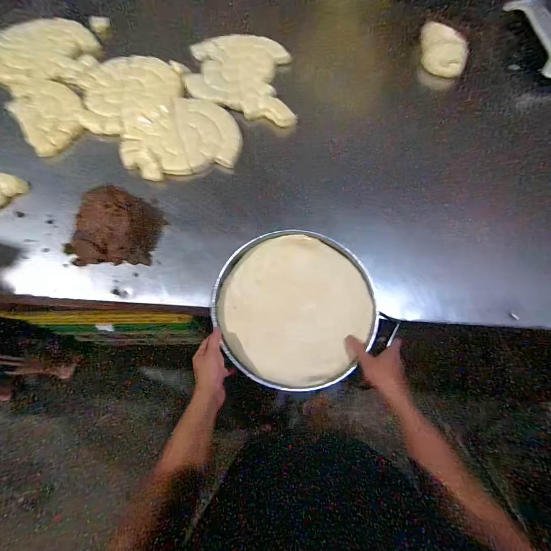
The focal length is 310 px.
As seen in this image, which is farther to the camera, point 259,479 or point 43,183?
point 43,183

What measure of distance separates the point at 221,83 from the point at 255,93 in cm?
10.9

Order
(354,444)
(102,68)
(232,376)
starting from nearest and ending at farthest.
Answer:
1. (354,444)
2. (232,376)
3. (102,68)

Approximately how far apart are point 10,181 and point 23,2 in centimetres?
95.9

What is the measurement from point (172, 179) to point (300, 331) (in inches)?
19.60

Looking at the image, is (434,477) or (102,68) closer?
(434,477)

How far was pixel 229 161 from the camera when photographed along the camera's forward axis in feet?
2.603

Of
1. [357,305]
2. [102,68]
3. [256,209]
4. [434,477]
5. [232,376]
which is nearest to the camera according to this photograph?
[434,477]

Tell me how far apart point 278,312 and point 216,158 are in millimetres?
443

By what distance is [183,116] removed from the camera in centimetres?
84.7

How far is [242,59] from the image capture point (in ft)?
3.137

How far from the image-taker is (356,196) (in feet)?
2.391

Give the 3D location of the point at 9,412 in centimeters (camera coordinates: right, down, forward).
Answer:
(-40.9, 21.0, 45.1)

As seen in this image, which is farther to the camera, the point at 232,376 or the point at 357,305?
the point at 357,305

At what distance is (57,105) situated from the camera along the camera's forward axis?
854mm

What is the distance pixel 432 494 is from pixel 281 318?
359 mm

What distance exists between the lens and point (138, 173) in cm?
77.1

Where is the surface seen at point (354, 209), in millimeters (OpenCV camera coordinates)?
(180, -151, 713)

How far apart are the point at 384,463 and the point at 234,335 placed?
0.327 m

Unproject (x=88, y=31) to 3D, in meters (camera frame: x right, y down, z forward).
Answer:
(-0.625, -0.814, 1.009)

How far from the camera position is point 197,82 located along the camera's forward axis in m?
0.891

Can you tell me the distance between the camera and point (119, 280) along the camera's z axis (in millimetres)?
673

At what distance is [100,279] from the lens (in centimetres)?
66.7
